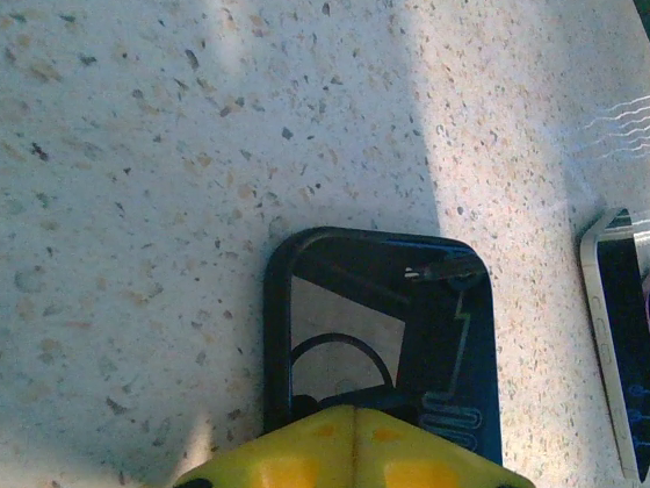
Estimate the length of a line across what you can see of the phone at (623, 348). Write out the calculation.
Physical size ≈ 14.7 cm
Endpoints: (602, 217), (645, 475)
Apparent size = √((645 − 602)² + (475 − 217)²) = 262 px
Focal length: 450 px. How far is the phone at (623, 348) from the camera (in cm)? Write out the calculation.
Depth = focal length × physical size ÷ apparent size = 450 × 14.7 ÷ 262 = 25.2 cm
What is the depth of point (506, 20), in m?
0.20
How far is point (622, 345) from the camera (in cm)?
23.9
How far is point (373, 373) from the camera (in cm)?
11.7
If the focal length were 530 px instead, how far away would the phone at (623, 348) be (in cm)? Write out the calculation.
Depth = focal length × physical size ÷ apparent size = 530 × 14.7 ÷ 262 = 29.7 cm
